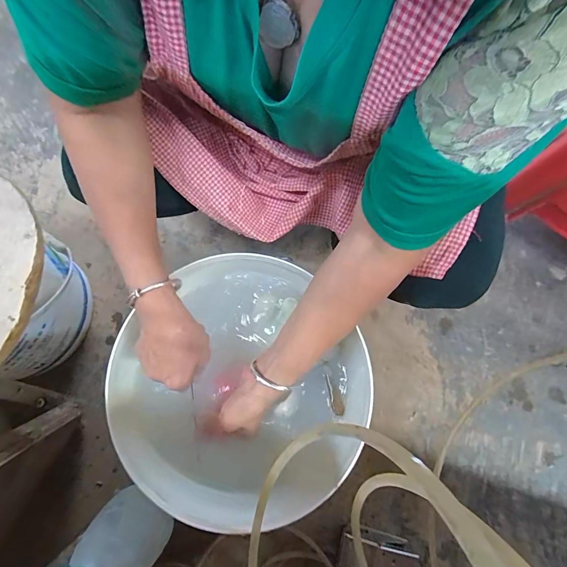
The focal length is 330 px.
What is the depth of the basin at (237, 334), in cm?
40.6
